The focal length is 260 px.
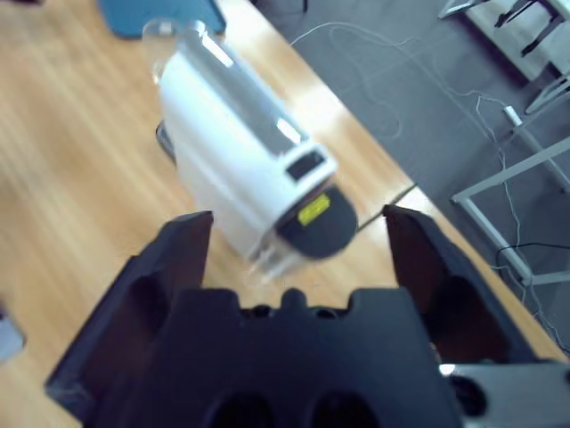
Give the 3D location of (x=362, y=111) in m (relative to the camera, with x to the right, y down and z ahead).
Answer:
(0.475, -0.780, 1.780)

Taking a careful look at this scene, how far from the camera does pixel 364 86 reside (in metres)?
1.871

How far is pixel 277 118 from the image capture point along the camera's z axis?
0.263m

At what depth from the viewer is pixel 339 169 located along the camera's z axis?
55.5 cm

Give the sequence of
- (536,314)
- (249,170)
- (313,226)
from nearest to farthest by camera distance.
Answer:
(249,170), (313,226), (536,314)

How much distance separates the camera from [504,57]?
9.247 ft

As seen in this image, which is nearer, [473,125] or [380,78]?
[380,78]

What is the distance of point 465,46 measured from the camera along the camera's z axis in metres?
2.596

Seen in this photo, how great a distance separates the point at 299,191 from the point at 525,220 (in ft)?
7.968

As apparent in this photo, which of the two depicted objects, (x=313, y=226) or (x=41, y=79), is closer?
(x=313, y=226)

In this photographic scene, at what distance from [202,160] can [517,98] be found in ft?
11.367

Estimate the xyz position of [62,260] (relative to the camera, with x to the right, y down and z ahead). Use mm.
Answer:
(-306, 45, 348)

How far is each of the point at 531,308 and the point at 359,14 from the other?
99.72 inches

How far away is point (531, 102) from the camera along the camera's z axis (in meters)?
2.660

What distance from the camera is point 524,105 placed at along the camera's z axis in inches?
101.27

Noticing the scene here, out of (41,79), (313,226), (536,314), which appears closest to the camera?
(313,226)

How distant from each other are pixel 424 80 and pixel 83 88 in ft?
7.942

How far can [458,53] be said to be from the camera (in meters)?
2.497

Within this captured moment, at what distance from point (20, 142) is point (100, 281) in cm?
24.7

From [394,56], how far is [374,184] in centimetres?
210.8

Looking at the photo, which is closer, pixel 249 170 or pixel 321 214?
pixel 249 170

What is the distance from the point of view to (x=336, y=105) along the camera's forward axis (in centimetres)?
61.7

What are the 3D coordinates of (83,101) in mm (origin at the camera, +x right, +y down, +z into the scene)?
(-346, -208, 430)
